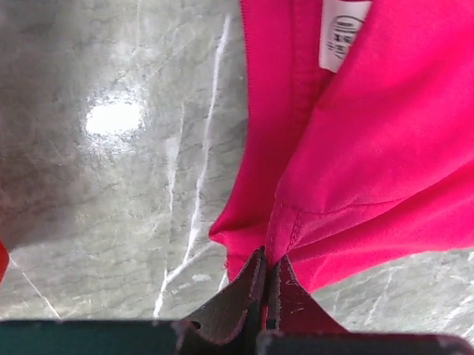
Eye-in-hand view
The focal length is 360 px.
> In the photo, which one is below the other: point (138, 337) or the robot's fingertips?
point (138, 337)
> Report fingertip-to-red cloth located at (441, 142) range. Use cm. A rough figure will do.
9
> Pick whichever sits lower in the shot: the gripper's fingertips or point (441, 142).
the gripper's fingertips
